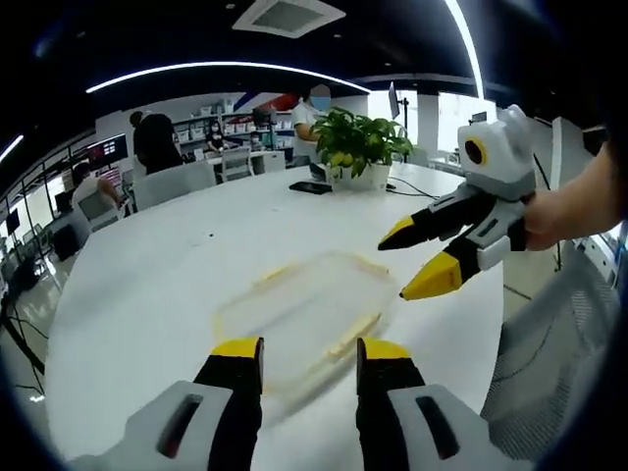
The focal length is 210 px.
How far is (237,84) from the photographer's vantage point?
13.632 ft

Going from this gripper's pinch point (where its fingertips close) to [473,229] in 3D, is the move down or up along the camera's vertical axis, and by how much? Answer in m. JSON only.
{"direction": "up", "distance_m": 0.062}

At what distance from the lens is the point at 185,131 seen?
12.845ft

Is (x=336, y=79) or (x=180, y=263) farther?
(x=336, y=79)

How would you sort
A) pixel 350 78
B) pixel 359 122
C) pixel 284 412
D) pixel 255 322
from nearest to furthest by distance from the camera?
pixel 284 412
pixel 255 322
pixel 359 122
pixel 350 78

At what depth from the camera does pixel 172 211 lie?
65.5cm

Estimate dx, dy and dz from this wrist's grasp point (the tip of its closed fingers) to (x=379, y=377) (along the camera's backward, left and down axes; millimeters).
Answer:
(60, -29, 1)

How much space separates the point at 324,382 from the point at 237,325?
0.128m

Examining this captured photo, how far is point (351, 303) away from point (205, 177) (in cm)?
102.8

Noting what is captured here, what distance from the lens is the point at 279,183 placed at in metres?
0.895

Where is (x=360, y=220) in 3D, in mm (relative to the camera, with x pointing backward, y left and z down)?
(-512, -126, -57)

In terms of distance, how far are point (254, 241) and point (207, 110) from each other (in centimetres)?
561.3

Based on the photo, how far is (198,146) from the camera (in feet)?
13.778

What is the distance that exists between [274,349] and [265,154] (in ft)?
10.723

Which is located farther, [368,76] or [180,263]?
[368,76]

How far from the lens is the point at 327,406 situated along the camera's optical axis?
0.482 ft

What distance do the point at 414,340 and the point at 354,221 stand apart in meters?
0.348

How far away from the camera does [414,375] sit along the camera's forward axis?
61 mm

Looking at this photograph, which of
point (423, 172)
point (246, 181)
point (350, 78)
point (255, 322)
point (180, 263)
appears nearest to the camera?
point (255, 322)

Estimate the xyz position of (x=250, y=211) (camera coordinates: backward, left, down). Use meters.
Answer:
(-0.587, 0.175, -0.092)

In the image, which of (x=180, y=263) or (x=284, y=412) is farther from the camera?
(x=180, y=263)

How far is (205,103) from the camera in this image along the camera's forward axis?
3.967 metres

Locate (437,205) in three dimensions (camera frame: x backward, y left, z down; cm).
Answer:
(-19.0, -13.5, -4.0)

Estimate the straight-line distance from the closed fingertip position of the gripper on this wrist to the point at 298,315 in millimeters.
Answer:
136

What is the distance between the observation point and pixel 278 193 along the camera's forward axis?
2.456 ft

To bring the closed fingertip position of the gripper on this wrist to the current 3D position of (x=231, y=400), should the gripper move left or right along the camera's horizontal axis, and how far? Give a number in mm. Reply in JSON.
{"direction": "left", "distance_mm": 24}

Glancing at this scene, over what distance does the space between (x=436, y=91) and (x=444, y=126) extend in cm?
91.0
